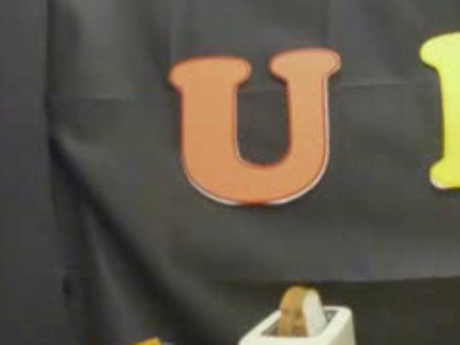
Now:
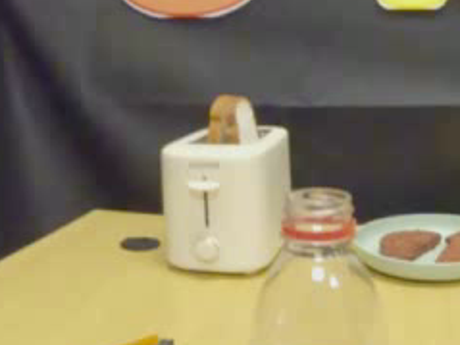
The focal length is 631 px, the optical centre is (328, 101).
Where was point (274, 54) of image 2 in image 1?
[338, 234]
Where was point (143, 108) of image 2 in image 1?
[221, 285]
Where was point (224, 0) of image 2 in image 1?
[289, 188]
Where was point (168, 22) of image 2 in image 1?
[239, 208]
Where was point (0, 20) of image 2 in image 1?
[84, 200]
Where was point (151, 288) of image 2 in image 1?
out of view
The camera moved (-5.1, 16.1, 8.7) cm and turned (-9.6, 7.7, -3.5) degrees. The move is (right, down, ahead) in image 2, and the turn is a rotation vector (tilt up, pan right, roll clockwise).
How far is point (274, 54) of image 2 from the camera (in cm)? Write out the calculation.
Match in image 1: (338, 234)
Lens distortion: too large to triangulate
Estimated depth ≈ 98.9 cm
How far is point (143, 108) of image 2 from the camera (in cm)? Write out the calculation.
Match in image 1: (221, 285)
Lens distortion: too large to triangulate
Estimated depth ≈ 99.4 cm
